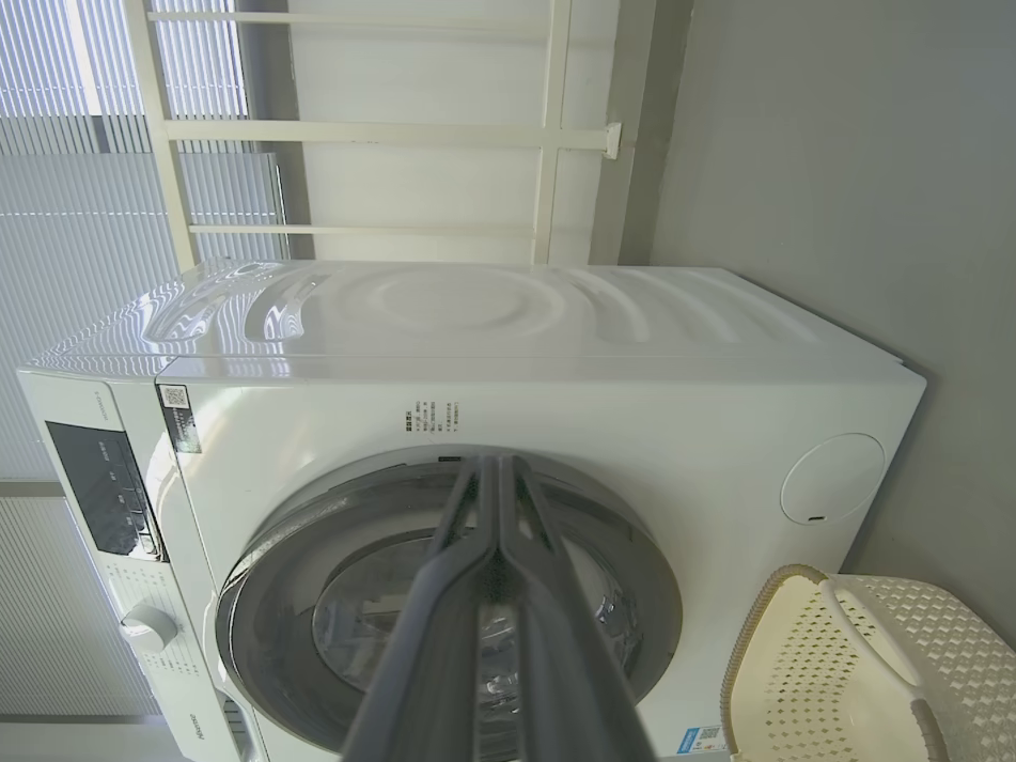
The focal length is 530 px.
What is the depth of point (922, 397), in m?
0.481
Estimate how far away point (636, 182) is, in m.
1.025
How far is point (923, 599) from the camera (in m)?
0.421
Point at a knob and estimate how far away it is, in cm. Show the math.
Pixel: (145, 631)
Edges: (133, 608), (164, 649)
Size in pixels = sqrt((164 - 133)^2 + (649 - 608)^2) = 51 px
True size: about 5.5 cm
Depth = focal length * true size / size in pixels = 530 * 5.5 / 51 = 57.2 cm
